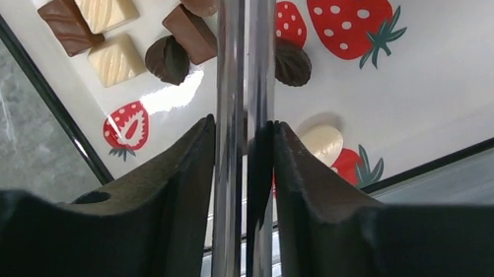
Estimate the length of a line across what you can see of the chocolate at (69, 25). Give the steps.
Physical size ~ 1.9 cm
Opposite edges: (55, 35), (82, 17)
Size in the image = sqrt((82 - 55)**2 + (35 - 17)**2) = 32 px
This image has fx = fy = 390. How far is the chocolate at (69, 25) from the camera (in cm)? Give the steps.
Distance from the camera = focal length * physical size / size in the image = 390 * 1.9 / 32 = 23.2 cm
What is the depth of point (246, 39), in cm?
13.0
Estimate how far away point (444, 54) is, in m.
0.244
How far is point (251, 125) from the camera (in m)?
0.129
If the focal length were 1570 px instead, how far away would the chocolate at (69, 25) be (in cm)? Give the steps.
Distance from the camera = focal length * physical size / size in the image = 1570 * 1.9 / 32 = 93.2 cm
